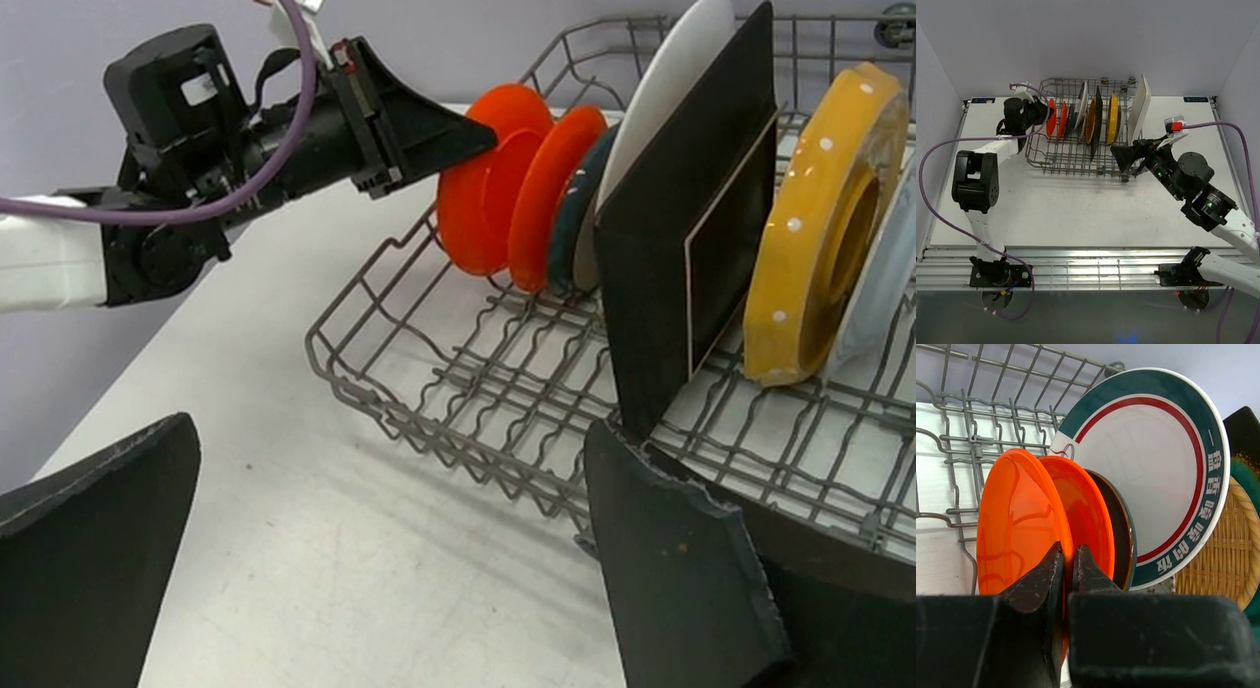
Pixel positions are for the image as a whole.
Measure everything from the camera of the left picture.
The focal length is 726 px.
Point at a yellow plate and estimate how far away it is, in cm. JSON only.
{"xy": [826, 255], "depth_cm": 38.0}
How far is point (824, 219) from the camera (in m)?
0.357
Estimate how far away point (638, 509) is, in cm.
11.5
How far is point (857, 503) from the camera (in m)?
0.425
